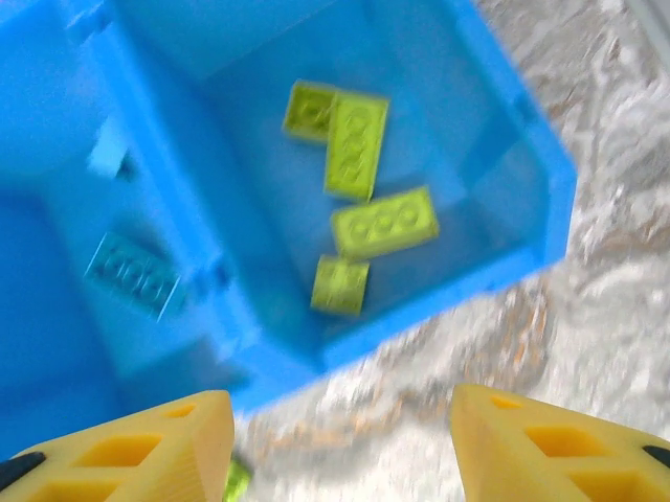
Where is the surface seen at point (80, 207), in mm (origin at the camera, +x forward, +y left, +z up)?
(305, 193, 33)

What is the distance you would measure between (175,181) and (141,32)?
9.9 centimetres

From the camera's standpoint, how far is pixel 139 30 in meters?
0.21

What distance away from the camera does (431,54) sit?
0.689 ft

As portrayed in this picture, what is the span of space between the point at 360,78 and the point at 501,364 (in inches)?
8.39

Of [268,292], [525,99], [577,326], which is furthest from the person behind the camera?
[577,326]

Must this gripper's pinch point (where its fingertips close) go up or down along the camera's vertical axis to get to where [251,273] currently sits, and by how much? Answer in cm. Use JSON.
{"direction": "up", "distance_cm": 2.5}

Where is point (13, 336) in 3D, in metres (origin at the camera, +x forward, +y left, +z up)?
(0.235, 0.188, -0.049)

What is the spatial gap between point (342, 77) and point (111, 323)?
24.3cm

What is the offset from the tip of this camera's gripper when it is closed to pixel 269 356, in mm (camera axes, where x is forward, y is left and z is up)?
(89, 31, -11)

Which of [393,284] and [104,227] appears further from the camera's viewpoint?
[104,227]

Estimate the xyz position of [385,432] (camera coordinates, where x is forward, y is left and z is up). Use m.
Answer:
(0.270, -0.033, -0.120)

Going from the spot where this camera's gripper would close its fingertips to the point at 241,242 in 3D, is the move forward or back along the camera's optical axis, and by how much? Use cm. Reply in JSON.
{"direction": "forward", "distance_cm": 10.7}

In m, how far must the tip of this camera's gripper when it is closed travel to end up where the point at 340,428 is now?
0.20

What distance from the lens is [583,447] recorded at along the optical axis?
0.07 m

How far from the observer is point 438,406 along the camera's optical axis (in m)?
0.27

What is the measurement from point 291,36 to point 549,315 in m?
0.26

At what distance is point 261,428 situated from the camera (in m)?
0.28

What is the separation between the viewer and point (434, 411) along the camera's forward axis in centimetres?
26.6

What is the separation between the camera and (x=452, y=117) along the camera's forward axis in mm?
227

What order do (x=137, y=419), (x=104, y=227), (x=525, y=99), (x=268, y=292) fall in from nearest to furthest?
(x=137, y=419) < (x=525, y=99) < (x=268, y=292) < (x=104, y=227)

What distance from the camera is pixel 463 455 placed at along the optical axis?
8.6 centimetres

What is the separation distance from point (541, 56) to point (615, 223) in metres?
0.12

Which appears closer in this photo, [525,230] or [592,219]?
[525,230]

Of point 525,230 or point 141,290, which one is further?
point 141,290

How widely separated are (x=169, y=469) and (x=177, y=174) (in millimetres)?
142

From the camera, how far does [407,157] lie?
274 millimetres
